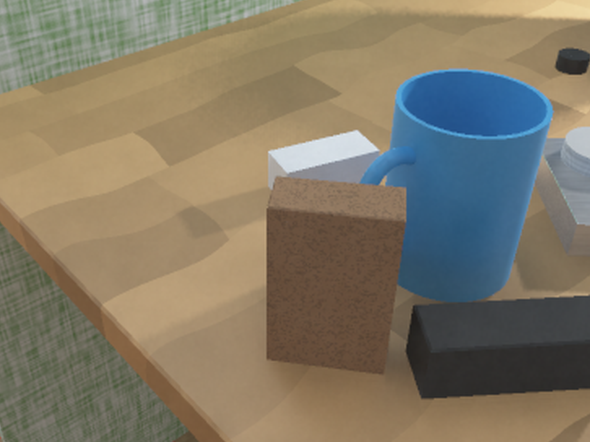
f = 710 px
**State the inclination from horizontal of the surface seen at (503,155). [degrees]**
90

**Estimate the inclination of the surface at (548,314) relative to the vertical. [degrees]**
90

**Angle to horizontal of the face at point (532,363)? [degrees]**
90

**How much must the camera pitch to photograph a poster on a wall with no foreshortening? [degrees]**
36

